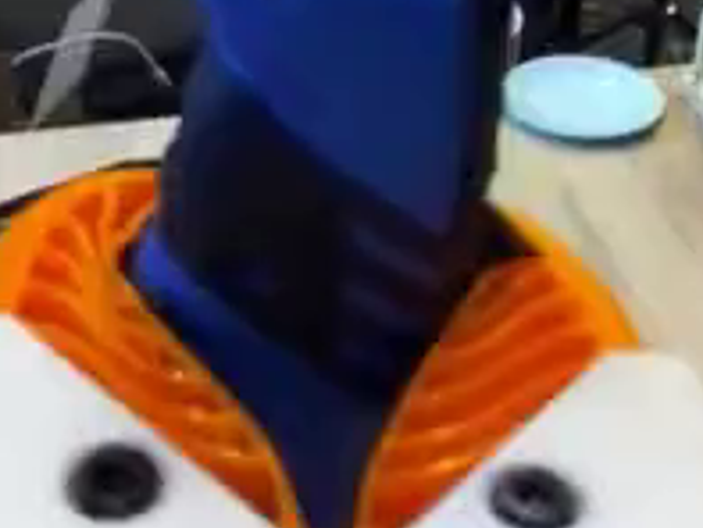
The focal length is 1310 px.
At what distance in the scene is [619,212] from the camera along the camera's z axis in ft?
2.701

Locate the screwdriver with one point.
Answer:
(326, 176)

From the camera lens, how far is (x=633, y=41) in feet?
9.079

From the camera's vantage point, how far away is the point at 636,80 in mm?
938

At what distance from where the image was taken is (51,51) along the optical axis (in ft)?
3.860

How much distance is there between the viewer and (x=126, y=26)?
4.270ft

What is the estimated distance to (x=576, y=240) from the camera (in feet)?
2.622

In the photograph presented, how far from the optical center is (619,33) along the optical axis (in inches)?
108.66
